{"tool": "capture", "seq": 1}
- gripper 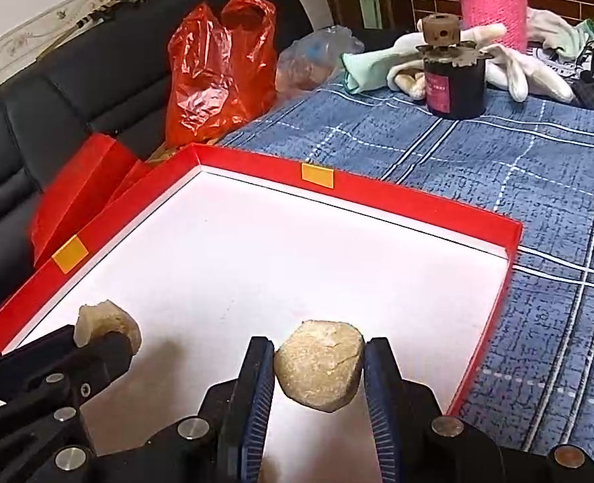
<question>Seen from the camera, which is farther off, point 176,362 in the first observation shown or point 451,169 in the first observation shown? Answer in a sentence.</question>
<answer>I think point 451,169 in the first observation shown.</answer>
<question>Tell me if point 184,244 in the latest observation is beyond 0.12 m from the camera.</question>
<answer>yes</answer>
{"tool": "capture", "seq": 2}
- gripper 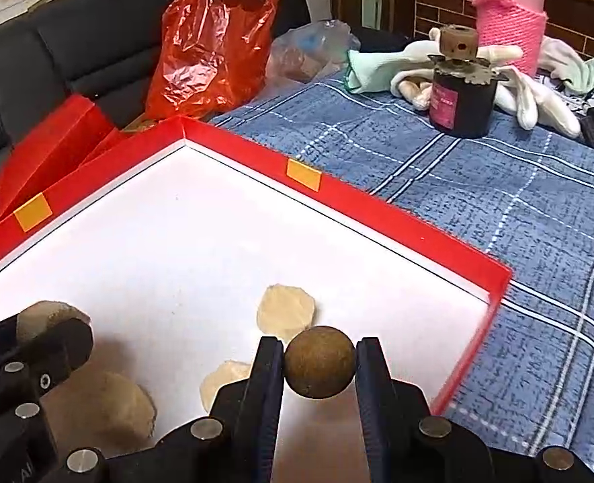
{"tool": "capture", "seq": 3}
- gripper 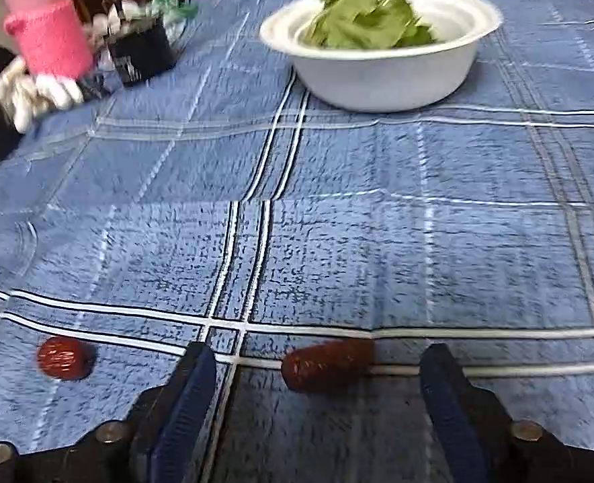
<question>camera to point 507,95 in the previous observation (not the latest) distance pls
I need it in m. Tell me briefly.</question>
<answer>About 0.324 m.</answer>
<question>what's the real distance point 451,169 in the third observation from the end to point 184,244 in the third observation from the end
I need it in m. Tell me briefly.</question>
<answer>Estimated: 0.192 m.</answer>
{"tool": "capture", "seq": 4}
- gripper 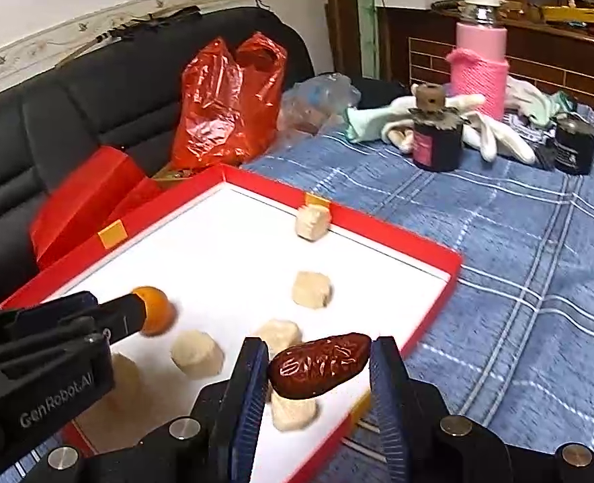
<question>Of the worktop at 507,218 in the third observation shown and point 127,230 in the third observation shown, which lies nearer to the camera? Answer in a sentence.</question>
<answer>That's the worktop at 507,218 in the third observation shown.</answer>
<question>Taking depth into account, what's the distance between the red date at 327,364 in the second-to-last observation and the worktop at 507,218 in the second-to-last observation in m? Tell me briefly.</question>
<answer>About 0.103 m apart.</answer>
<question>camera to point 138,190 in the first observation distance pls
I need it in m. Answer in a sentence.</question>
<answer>The camera is 0.304 m from point 138,190 in the first observation.</answer>
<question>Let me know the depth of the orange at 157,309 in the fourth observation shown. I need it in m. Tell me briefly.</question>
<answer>0.265 m from the camera.</answer>
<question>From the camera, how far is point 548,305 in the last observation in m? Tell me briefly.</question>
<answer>About 0.258 m.</answer>
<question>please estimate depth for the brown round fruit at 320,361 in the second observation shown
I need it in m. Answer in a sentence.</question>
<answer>I'd estimate 0.107 m.</answer>
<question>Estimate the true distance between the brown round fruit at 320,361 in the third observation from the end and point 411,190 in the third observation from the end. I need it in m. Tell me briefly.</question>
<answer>0.187 m or so.</answer>
